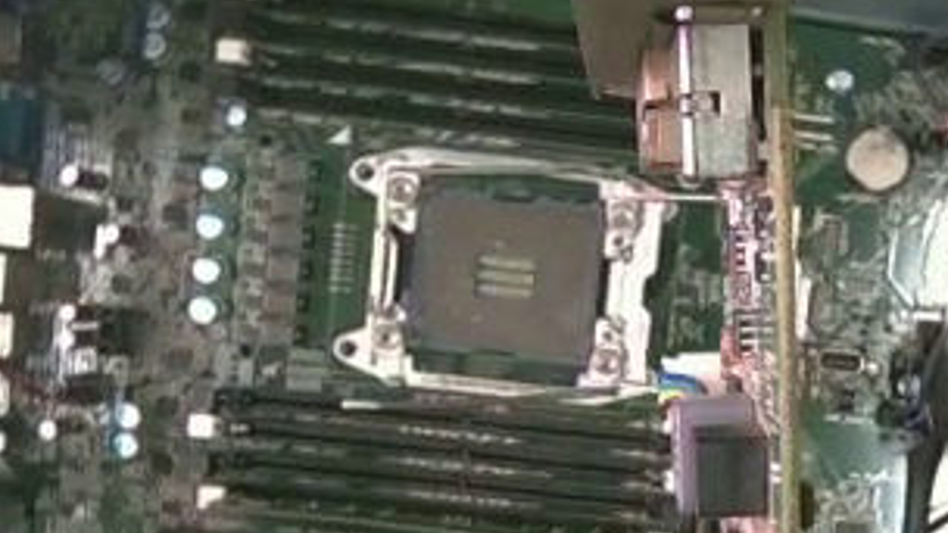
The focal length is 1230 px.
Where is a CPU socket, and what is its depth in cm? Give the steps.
Location: (509, 260)
Edge pixels: (373, 263), (646, 288)
Size in the image = √((646 − 373)² + (288 − 263)²) = 274 px
Physical size ≈ 8.6 cm
Depth = focal length × physical size / size in the image = 1230 × 8.6 / 274 = 38.6 cm
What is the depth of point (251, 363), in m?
0.39
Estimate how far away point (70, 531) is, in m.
0.39
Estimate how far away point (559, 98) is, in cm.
38.5
